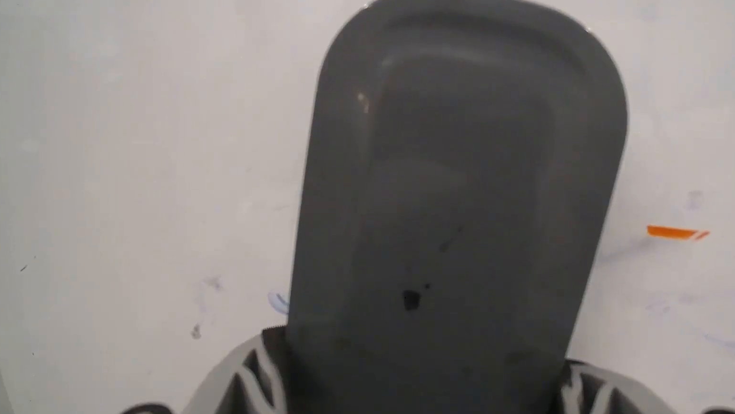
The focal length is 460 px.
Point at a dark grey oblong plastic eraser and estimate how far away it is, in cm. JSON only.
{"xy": [469, 123], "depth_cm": 9.0}
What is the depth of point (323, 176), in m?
0.098
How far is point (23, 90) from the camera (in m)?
0.124
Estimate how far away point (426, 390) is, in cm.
10.1
